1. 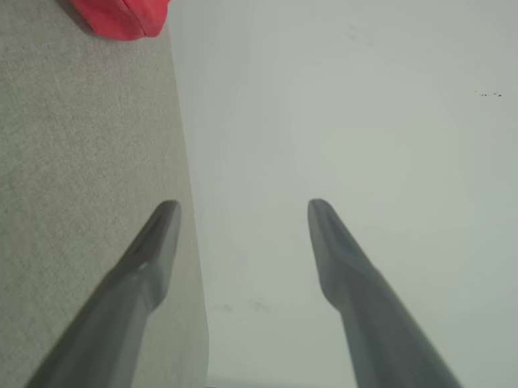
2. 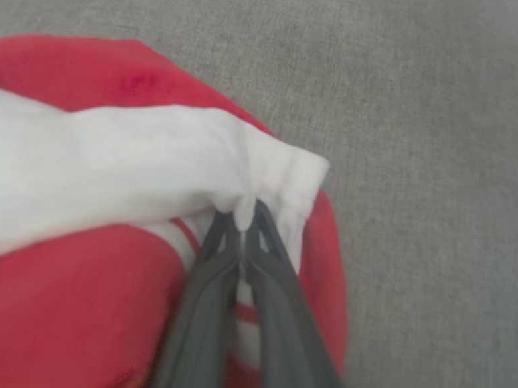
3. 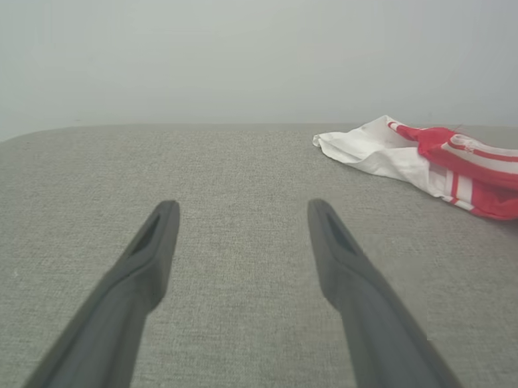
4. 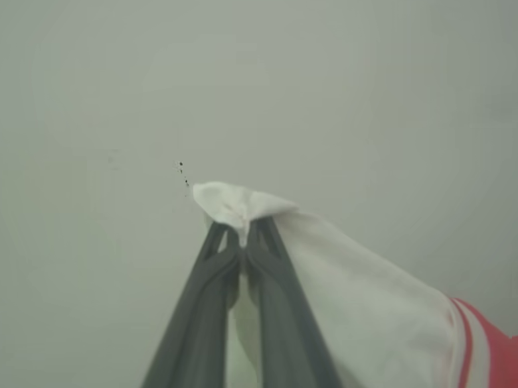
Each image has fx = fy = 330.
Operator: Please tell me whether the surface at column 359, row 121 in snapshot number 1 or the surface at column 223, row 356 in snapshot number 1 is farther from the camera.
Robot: It would be the surface at column 223, row 356 in snapshot number 1.
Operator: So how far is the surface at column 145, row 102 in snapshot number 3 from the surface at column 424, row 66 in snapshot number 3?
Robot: Roughly 478mm in a straight line.
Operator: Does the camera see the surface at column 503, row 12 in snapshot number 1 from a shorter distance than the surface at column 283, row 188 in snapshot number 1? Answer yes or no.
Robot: Yes
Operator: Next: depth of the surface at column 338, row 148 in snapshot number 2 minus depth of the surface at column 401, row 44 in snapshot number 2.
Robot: Close to -30mm.
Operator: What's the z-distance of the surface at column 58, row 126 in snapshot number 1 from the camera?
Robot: Estimated at 172mm.
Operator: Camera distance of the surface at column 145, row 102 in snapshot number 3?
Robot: Estimated at 580mm.
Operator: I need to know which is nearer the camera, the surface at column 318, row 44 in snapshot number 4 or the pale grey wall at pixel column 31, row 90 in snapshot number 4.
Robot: The pale grey wall at pixel column 31, row 90 in snapshot number 4, it seems.
